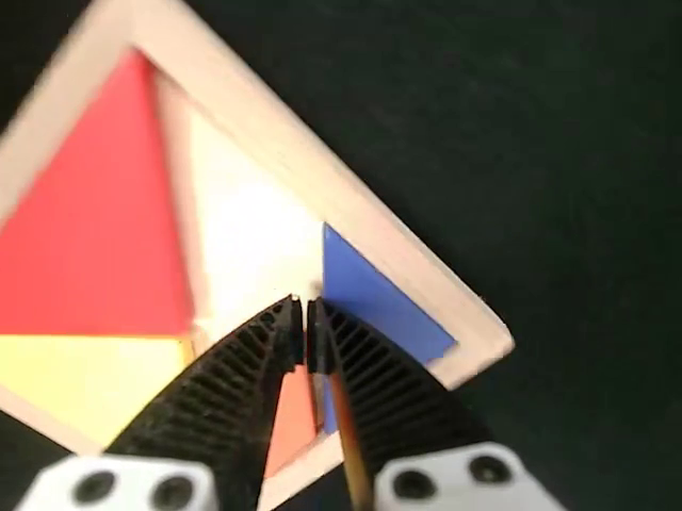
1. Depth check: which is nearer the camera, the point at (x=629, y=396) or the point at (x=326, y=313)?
point at (x=326, y=313)
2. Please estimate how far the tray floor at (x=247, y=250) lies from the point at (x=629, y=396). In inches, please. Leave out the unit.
4.9
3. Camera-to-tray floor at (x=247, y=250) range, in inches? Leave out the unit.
5.2
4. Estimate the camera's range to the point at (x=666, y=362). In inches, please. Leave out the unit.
5.6
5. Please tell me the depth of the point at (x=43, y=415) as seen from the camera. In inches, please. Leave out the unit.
6.1
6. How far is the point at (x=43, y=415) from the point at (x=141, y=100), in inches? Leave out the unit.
4.3
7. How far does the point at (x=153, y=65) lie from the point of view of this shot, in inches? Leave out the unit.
4.3
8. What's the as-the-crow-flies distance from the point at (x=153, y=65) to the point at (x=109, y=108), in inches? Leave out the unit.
0.6
